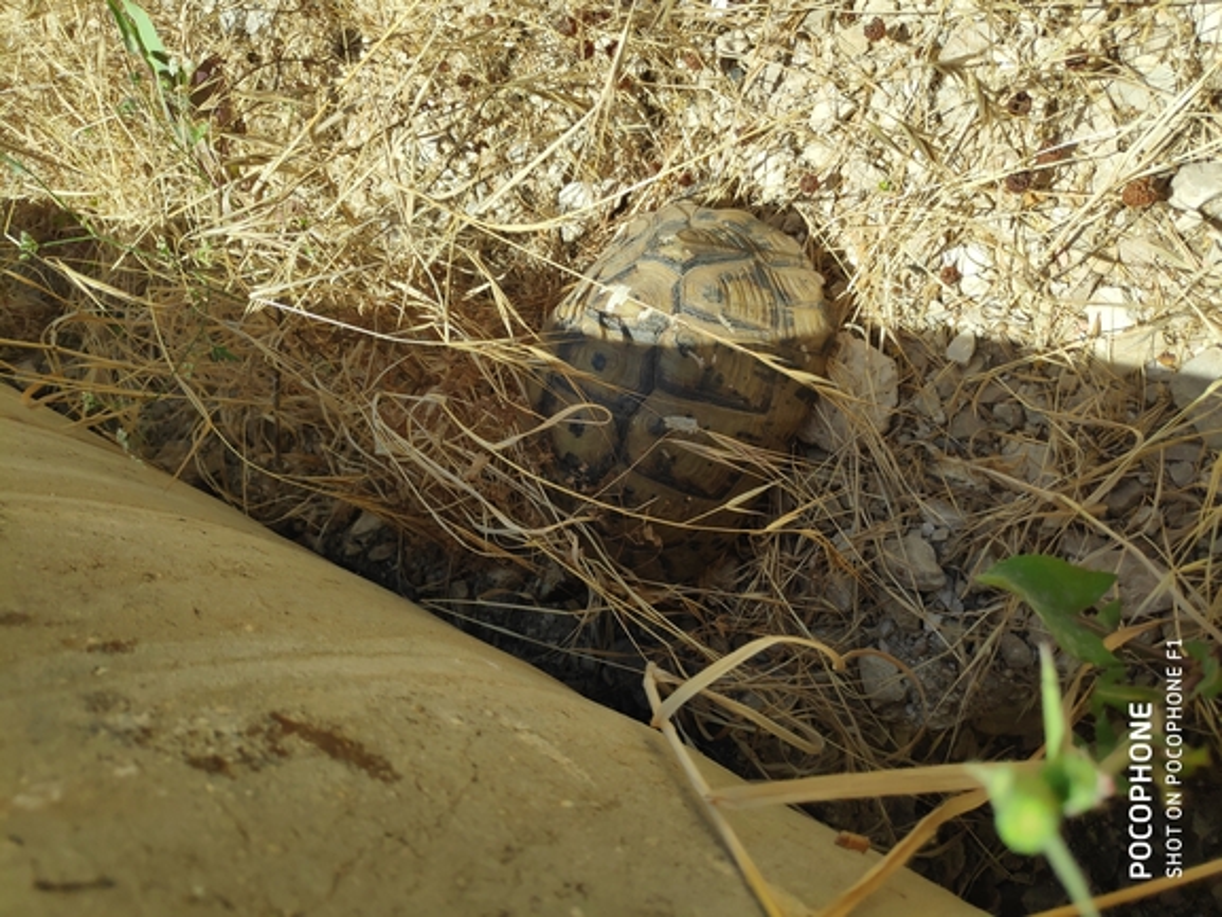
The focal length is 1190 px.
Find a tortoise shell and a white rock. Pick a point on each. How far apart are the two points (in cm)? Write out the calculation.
Tortoise shell: pixel (685, 358), depth ≈ 56.6 cm
White rock: pixel (858, 394), depth ≈ 59.7 cm
Offset in the image plane ≈ 9.0 cm
Depth offset = 59.7 - 56.6 = 3.1 cm
Straight-line distance = sqrt(offset in the image plane^2 + depth offset^2) = sqrt(9.0^2 + 3.1^2) = 9.5 cm
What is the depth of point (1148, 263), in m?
0.54
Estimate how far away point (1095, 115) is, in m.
0.55
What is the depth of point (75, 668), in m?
0.32
